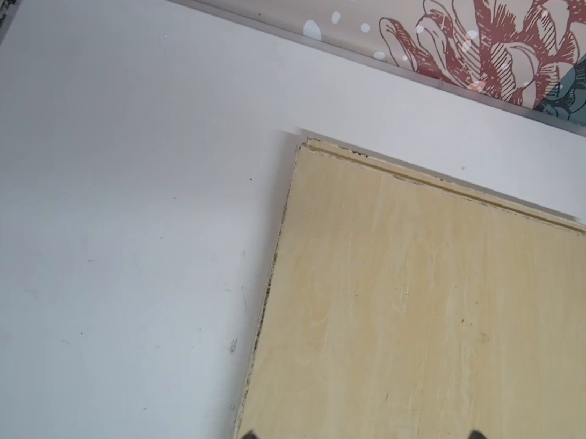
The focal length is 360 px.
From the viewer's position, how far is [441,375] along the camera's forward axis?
0.251m

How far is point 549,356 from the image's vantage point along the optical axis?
0.868ft

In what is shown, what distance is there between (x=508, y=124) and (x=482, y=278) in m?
0.188

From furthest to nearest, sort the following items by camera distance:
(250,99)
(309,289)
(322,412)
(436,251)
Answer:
(250,99) > (436,251) > (309,289) > (322,412)

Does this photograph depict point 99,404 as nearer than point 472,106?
Yes

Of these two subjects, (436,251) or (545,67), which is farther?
(545,67)

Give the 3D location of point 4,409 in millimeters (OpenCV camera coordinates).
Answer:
(-166, 106, 242)

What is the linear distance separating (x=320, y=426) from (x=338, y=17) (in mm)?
347

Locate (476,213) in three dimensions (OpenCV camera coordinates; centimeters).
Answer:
(16.4, -0.5, 30.0)

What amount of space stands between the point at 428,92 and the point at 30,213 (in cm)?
34.9

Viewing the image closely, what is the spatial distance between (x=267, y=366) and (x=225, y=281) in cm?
6.9

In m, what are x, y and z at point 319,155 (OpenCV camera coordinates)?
(0.024, -0.048, 0.298)

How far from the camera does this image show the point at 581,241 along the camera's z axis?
305mm

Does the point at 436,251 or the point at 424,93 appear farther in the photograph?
the point at 424,93

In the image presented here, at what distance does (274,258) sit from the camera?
0.954 feet

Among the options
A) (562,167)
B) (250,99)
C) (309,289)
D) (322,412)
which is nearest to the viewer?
(322,412)

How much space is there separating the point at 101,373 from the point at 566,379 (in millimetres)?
349

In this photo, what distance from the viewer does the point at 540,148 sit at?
366 millimetres

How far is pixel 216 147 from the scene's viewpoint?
0.316 m

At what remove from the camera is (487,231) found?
29.6 cm

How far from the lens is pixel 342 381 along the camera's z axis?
0.798 ft

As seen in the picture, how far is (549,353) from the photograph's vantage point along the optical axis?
0.265 metres

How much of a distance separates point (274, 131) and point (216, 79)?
6.5cm
